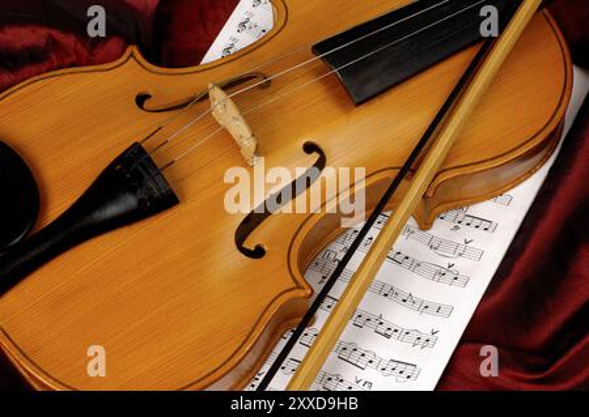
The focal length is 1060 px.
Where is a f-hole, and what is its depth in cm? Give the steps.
Position in the image: (276, 198)
Edges: (238, 249), (322, 149)
Size in the image = √((322 - 238)² + (249 - 149)²) = 131 px
True size ≈ 6.2 cm
Distance from the camera = focal length × true size / size in the image = 1060 × 6.2 / 131 = 50.2 cm
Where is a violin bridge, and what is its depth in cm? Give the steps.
Position in the image: (233, 123)
Edges: (210, 84), (257, 160)
Size in the image = √((257 - 210)² + (160 - 84)²) = 89 px
True size ≈ 4.3 cm
Distance from the camera = focal length × true size / size in the image = 1060 × 4.3 / 89 = 51.2 cm
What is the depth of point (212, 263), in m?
0.494
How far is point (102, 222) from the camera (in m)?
0.490
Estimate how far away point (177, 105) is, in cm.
52.9
